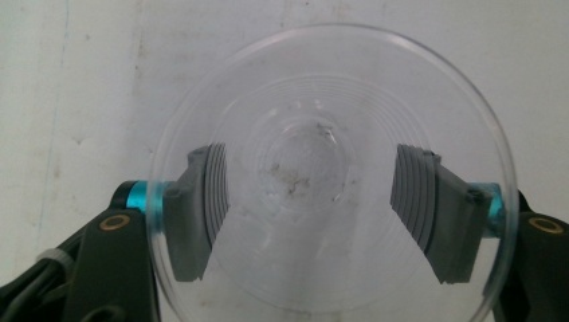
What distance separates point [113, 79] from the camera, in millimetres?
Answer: 147 millimetres
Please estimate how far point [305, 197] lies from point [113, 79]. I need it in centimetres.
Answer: 11.4 centimetres
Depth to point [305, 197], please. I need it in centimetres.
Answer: 14.8 centimetres
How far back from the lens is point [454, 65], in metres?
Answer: 0.146 metres
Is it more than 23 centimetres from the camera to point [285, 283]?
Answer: nope
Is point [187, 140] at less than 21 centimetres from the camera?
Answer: yep
